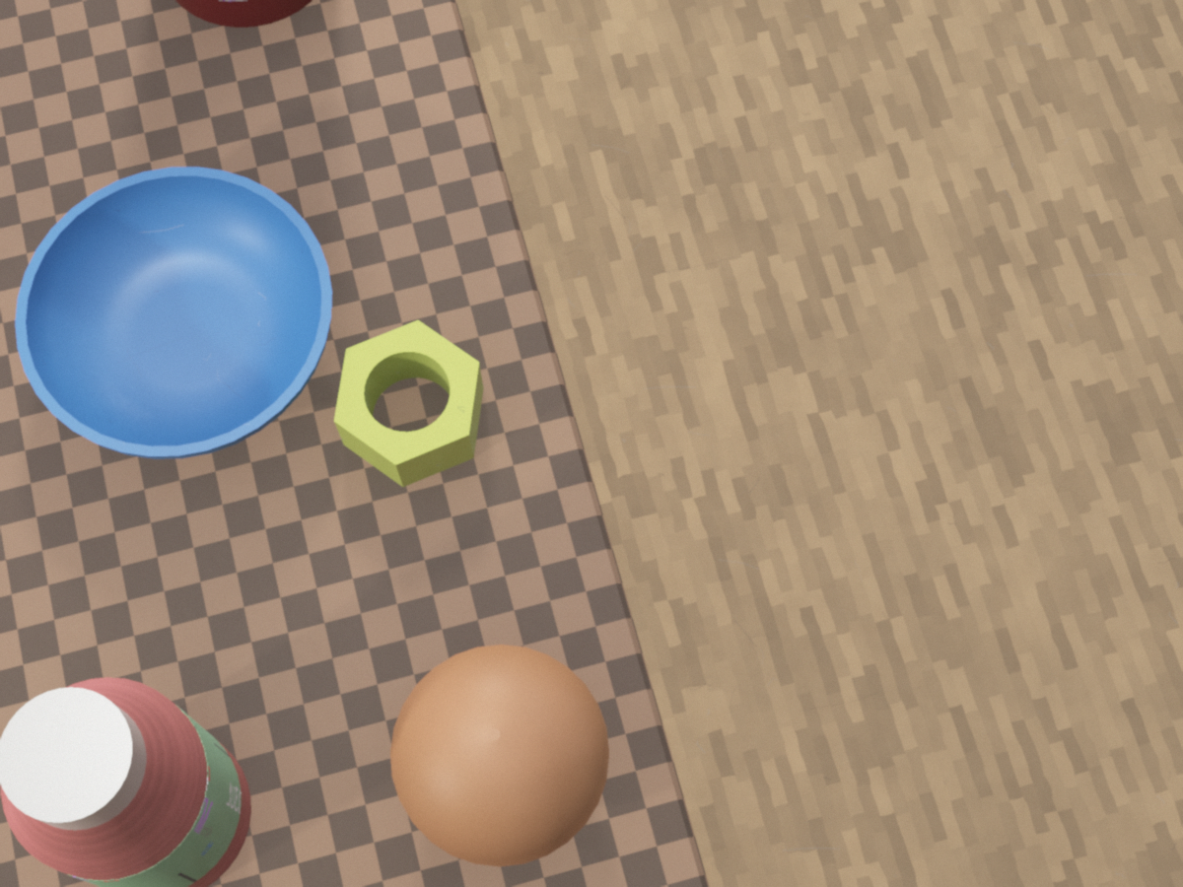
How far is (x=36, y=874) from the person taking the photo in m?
0.478

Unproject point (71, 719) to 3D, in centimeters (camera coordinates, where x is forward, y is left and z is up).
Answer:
(39.5, 11.6, -6.2)

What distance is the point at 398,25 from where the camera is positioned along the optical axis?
1.858 ft

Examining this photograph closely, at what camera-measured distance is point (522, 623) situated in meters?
0.500

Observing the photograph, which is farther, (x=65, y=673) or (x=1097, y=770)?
(x=1097, y=770)

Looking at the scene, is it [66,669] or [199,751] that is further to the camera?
[66,669]

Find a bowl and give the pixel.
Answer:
(173, 312)

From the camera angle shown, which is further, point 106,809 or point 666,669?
point 666,669

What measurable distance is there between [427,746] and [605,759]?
47mm

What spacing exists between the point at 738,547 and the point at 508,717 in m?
0.774

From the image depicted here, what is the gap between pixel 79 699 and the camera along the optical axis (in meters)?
0.397

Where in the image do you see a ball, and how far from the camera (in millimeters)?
(500, 755), 431 millimeters

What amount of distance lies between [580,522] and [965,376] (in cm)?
78.0

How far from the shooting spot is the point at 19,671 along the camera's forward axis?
49.6cm

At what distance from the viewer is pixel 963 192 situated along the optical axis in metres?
1.289

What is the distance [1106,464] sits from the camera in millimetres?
1218

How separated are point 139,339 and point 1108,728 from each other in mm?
818

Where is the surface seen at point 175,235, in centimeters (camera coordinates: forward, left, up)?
(53.3, 12.5, 6.3)

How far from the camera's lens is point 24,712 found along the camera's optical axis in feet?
1.298
